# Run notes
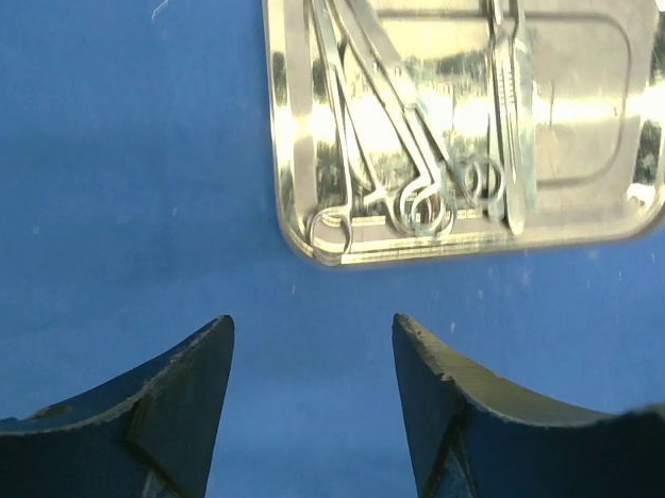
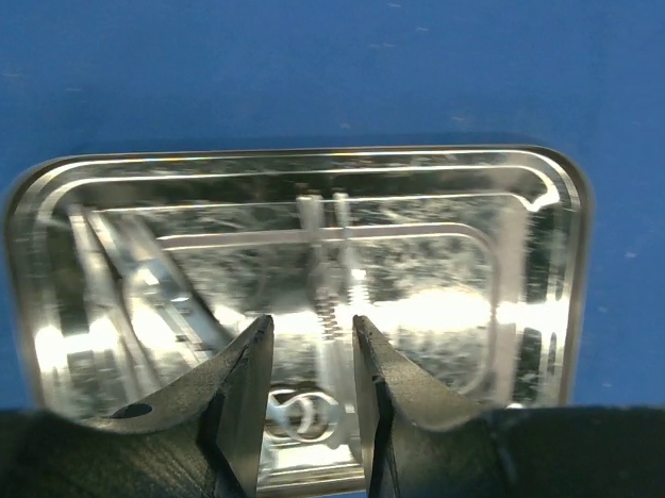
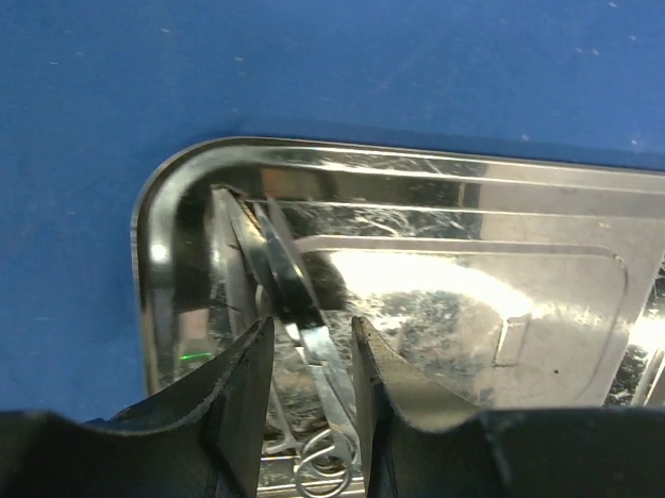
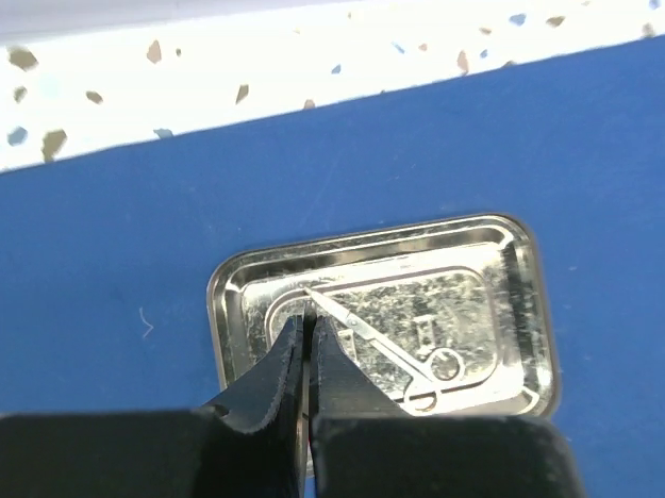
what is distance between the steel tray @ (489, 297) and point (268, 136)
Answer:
20.6 cm
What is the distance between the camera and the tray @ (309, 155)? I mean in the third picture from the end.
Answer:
16.9 cm
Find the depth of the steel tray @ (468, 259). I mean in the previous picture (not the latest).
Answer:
16.6 cm
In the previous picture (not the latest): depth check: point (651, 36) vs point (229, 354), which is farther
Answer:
Point (651, 36)
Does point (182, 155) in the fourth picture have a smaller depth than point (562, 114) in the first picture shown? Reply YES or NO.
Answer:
NO
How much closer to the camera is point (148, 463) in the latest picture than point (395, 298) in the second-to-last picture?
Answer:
13.5 cm
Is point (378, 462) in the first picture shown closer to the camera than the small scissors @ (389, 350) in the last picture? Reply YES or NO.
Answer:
YES
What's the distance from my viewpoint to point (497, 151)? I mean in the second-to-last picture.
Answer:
15.0 cm
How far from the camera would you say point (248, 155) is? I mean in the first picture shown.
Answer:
21.2 cm
